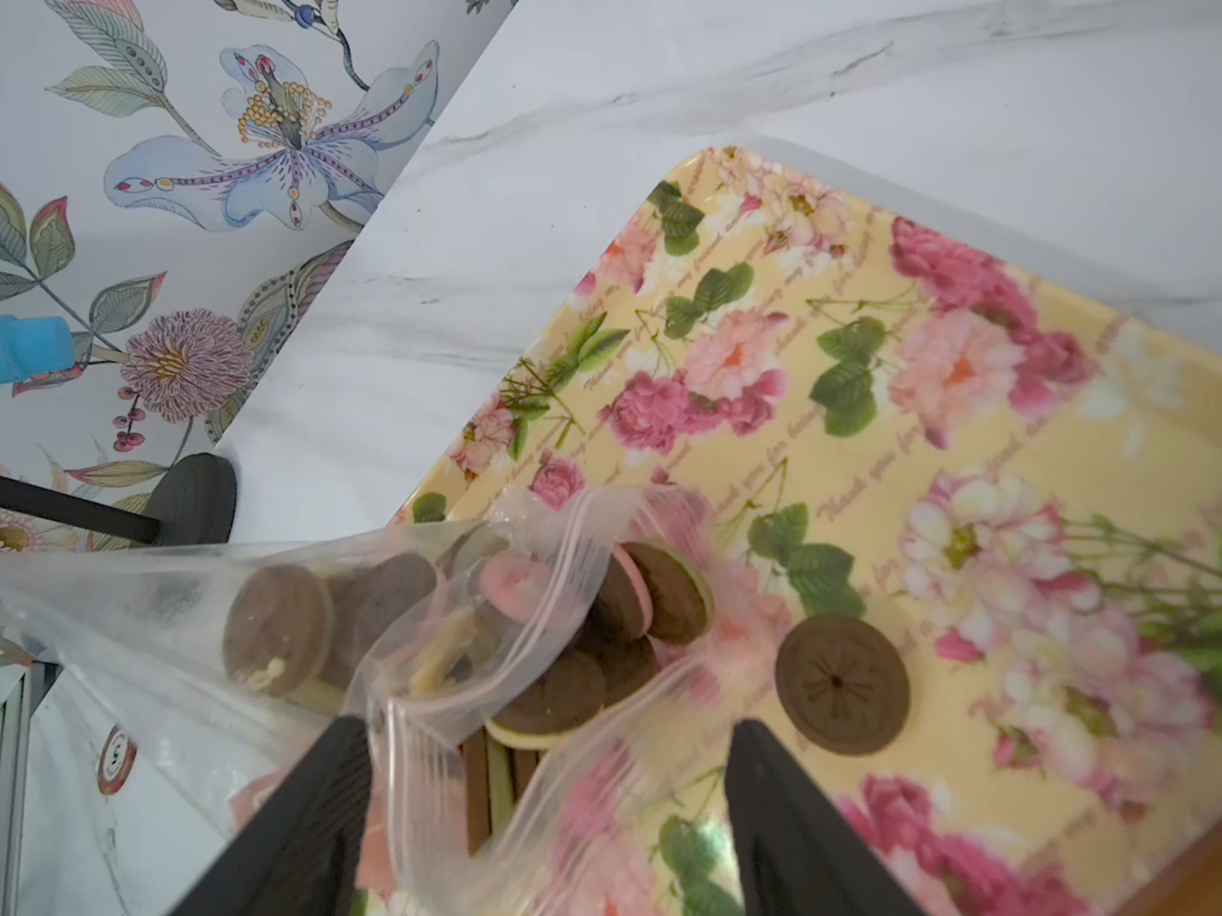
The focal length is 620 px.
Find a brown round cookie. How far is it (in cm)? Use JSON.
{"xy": [840, 670], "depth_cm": 15.1}
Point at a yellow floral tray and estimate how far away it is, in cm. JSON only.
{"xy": [1143, 559], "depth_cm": 13.3}
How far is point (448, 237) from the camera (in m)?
0.359
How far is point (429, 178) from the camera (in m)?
0.398
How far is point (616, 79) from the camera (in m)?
0.313
